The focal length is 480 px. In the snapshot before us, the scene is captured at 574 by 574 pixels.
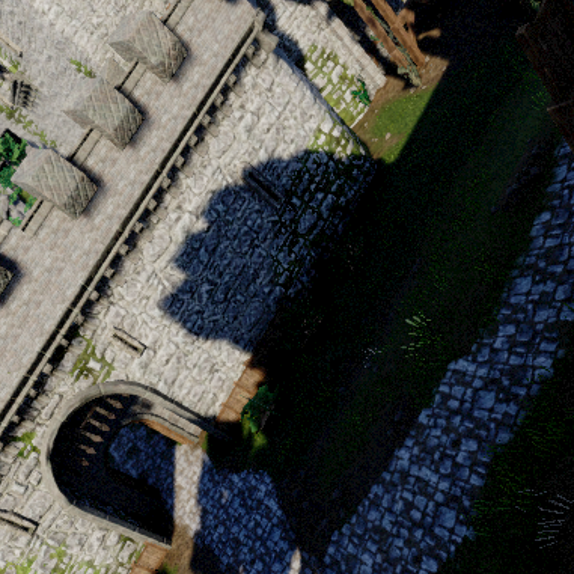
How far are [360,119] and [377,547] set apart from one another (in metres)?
24.0

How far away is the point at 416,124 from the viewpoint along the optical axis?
24294mm

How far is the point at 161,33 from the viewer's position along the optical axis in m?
17.7

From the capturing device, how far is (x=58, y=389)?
52.8 feet

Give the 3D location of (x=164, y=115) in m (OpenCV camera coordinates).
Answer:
(-4.48, -6.10, 18.19)

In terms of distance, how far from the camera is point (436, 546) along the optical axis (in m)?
10.4

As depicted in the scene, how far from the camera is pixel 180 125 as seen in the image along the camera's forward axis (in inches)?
728

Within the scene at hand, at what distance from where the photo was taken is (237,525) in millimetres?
16055

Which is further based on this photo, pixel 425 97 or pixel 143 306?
pixel 425 97

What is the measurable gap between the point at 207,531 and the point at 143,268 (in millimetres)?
10235

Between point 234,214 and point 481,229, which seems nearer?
point 481,229

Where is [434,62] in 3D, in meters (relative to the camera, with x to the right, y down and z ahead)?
(7.19, -10.91, 26.66)

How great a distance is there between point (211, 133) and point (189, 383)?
9849 millimetres

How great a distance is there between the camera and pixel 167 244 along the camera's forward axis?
18.6 m

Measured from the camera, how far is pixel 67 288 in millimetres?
15981

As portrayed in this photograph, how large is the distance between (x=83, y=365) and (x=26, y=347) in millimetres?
2116

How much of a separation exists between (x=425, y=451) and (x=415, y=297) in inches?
219

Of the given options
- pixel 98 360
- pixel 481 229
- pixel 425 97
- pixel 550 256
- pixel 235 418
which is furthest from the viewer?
pixel 425 97

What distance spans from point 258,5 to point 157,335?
15.2m

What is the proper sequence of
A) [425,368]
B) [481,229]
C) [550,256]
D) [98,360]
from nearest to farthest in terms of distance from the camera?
[550,256] < [425,368] < [481,229] < [98,360]

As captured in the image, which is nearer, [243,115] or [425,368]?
[425,368]

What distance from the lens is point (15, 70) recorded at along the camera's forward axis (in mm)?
29668

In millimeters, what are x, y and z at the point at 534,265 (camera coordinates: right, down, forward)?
(5668, -394, 11927)
